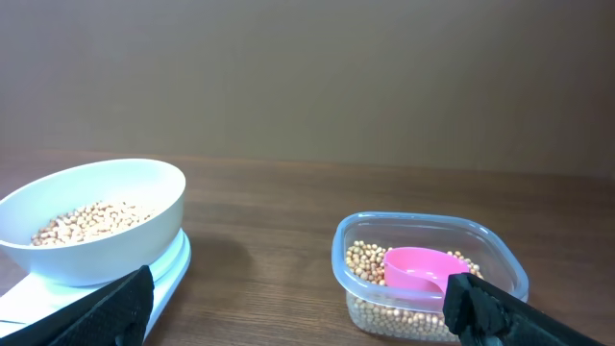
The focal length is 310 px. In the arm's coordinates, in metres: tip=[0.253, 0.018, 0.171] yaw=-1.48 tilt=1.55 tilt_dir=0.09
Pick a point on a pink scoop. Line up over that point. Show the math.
Pink scoop: pixel (419, 267)
Going straight down, the gripper lands: below the picture
Offset right in the picture ≈ 0.118 m
Offset up in the picture ≈ 0.171 m
Picture right, in the arm's axes = (cos(yaw), sin(yaw)) = (cos(-1.48), sin(-1.48)) = (0.091, -0.996)
Picture up, in the arm's axes = (-sin(yaw), cos(yaw)) = (0.996, 0.091)
Move = offset right × picture right + offset up × picture up = 0.118 × (0.091, -0.996) + 0.171 × (0.996, 0.091) = (0.181, -0.102) m
Goal = tip + move = (0.253, 0.018) + (0.181, -0.102) = (0.434, -0.084) m
Distance to move = √(0.181² + (-0.102)²) = 0.208 m
Lined up already (within 0.02 m)? 0.208 ≥ 0.02, so no
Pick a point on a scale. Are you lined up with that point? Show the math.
Scale: pixel (36, 297)
Going straight down, the gripper lands: below the picture
Offset right in the picture ≈ -0.249 m
Offset up in the picture ≈ 0.140 m
Picture right, in the arm's axes = (cos(yaw), sin(yaw)) = (cos(-1.48), sin(-1.48)) = (0.091, -0.996)
Picture up, in the arm's axes = (-sin(yaw), cos(yaw)) = (0.996, 0.091)
Move = offset right × picture right + offset up × picture up = -0.249 × (0.091, -0.996) + 0.140 × (0.996, 0.091) = (0.117, 0.261) m
Goal = tip + move = (0.253, 0.018) + (0.117, 0.261) = (0.370, 0.279) m
Distance to move = √(0.117² + 0.261²) = 0.286 m
Lined up (within 0.02 m)? 0.286 ≥ 0.02, so no
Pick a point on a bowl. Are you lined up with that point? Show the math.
Bowl: pixel (144, 182)
Going straight down, the gripper lands: below the picture
Offset right in the picture ≈ -0.195 m
Offset up in the picture ≈ 0.269 m
Picture right, in the arm's axes = (cos(yaw), sin(yaw)) = (cos(-1.48), sin(-1.48)) = (0.091, -0.996)
Picture up, in the arm's axes = (-sin(yaw), cos(yaw)) = (0.996, 0.091)
Move = offset right × picture right + offset up × picture up = -0.195 × (0.091, -0.996) + 0.269 × (0.996, 0.091) = (0.250, 0.219) m
Goal = tip + move = (0.253, 0.018) + (0.250, 0.219) = (0.503, 0.237) m
Distance to move = √(0.250² + 0.219²) = 0.332 m
Lined up (within 0.02 m)? 0.332 ≥ 0.02, so no
